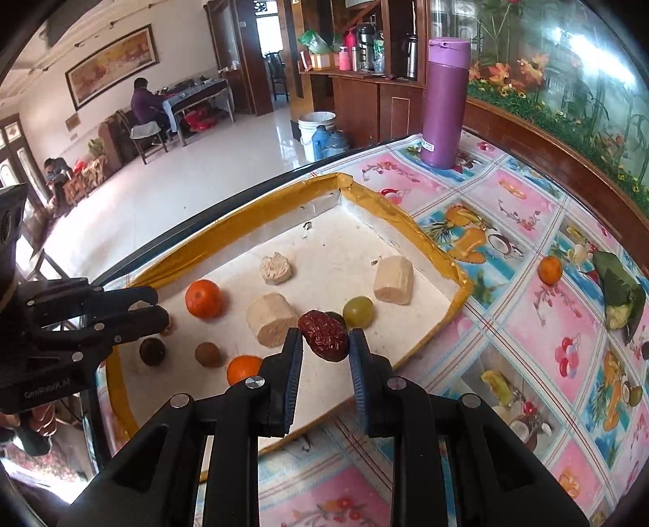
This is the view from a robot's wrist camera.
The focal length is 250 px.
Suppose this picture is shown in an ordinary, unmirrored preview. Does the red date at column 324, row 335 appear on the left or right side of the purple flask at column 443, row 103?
left
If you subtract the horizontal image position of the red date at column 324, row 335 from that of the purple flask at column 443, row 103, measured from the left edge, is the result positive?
yes
